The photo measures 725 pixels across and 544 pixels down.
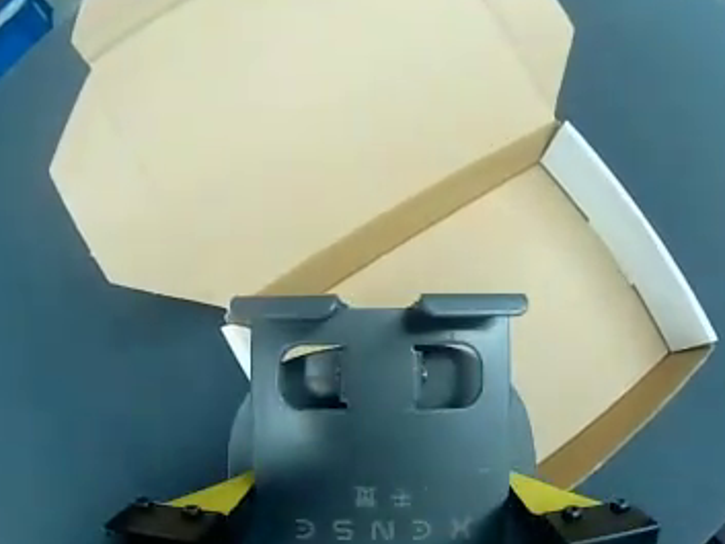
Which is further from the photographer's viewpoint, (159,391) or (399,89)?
(159,391)

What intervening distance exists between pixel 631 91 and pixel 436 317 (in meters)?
0.286

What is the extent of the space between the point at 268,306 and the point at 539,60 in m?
0.197

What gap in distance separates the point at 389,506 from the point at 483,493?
23 mm

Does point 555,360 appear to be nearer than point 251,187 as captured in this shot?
No

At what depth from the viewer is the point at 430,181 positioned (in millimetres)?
199

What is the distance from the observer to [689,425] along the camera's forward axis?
0.193 meters

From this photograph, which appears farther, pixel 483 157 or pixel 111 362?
pixel 111 362

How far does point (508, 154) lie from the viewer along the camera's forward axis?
0.214m

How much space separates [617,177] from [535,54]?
0.320 feet

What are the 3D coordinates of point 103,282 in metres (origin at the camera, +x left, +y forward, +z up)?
(0.165, 0.241, -0.002)

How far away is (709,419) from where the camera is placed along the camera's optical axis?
193 millimetres

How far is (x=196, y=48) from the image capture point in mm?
169

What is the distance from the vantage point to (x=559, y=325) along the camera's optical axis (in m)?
0.216

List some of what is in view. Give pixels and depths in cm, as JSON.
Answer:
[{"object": "open box", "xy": [635, 245], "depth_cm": 20.0}]

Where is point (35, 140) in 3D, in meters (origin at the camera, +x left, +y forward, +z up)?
(0.280, 0.283, 0.123)

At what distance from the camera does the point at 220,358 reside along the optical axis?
222 mm

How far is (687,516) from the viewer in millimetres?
177
